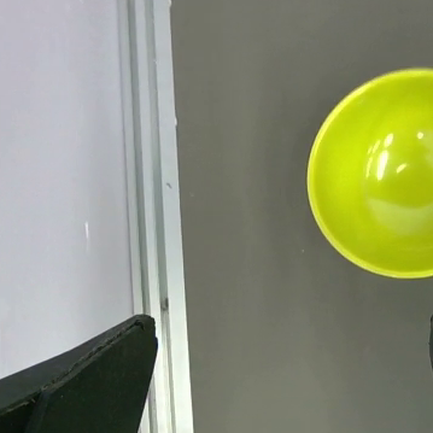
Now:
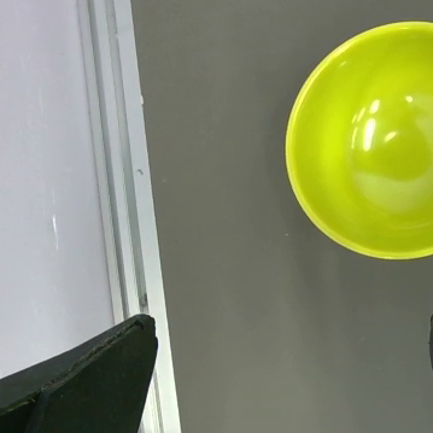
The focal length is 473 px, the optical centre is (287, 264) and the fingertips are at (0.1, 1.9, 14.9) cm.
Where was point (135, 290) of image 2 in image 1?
[157, 294]
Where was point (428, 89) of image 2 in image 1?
out of view
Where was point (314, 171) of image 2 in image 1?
[331, 195]
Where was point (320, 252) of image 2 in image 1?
[333, 269]
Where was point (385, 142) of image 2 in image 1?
[396, 173]
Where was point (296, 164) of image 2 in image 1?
[315, 188]
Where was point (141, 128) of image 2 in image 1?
[173, 146]
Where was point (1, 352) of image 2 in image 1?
[34, 344]
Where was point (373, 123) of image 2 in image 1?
[386, 155]
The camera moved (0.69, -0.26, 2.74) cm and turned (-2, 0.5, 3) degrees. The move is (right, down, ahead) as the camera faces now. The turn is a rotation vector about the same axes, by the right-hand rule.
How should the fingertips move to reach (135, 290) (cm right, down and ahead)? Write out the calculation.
In image 1: (157, 294)
Lens distortion: small
Corrected for the turn = (157, 294) rotated by (2, -0.5, -3) degrees = (154, 284)
Shift in x = 154 - 135 = 19 px
Pixels from centre = 154 - 287 = -133 px
Depth = (focal length × move right - pixels from centre × move ahead) / shift = (473 × 0.69 - (-133) × 2.74) / 19 = (326.37 - (-364.42)) / 19 = 690.79 / 19 = 36.4 cm
Right of the camera = (x - centre x) × depth / focal length = (135 - 287) × 36.4 / 473 = -11.7 cm
Down from the camera = (y - centre y) × depth / focal length = (290 - 264) × 36.4 / 473 = 2.0 cm
From the fingertips = (right, down, depth) - fingertips = (-11.7, 2.0, 36.4) - (0.1, 1.9, 14.9) = (-11.8, 0.1, 21.5) cm
Would the fingertips close on that exact spot? no
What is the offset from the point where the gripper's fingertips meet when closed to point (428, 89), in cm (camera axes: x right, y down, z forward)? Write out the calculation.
In image 1: out of view, so can't triangulate
Depth ≈ 24.4 cm
Right of the camera = (x - centre x) × depth / focal length = (428 - 287) × 24.4 / 473 = 7.3 cm
Down from the camera = (y - centre y) × depth / focal length = (89 - 264) × 24.4 / 473 = -9.0 cm
From the fingertips = (right, down, depth) - fingertips = (7.3, -9.0, 24.4) - (0.1, 1.9, 14.9) = (7.2, -10.9, 9.5) cm
Would the fingertips close on that exact spot? no
